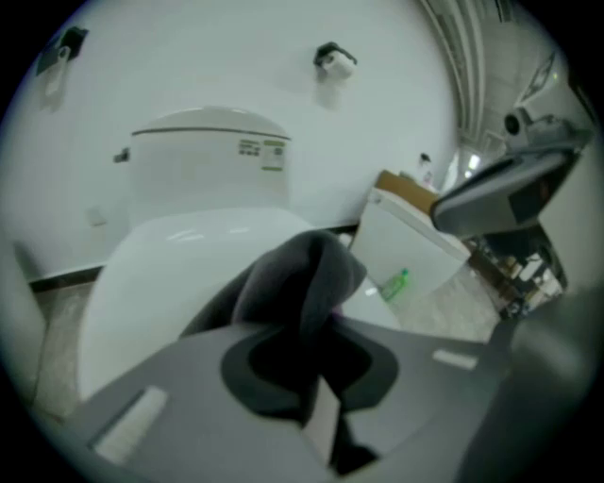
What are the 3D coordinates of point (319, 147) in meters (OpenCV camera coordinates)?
(0.084, -0.489, 0.652)

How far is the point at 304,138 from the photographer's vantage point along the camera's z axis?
1.911ft

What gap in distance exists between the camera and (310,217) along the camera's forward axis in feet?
3.070

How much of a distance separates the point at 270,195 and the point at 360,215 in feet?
3.692

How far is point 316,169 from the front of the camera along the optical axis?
0.729m

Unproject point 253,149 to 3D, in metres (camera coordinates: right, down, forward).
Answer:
(-0.111, -0.207, 0.275)

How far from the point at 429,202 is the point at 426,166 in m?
1.441

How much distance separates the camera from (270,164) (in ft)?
1.012

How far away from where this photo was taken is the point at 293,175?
2.252 feet

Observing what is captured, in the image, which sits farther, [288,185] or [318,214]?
[318,214]

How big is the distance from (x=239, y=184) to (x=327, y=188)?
66.6 centimetres

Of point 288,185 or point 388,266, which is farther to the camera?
point 388,266

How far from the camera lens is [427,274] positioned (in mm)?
582

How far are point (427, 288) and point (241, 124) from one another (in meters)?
1.007

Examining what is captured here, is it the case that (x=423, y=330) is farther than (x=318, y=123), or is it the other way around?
(x=423, y=330)

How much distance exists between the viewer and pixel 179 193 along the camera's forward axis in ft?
0.749

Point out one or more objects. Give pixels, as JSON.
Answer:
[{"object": "cloth", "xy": [296, 274]}, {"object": "lid", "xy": [161, 274]}]

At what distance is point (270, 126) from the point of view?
26.4cm
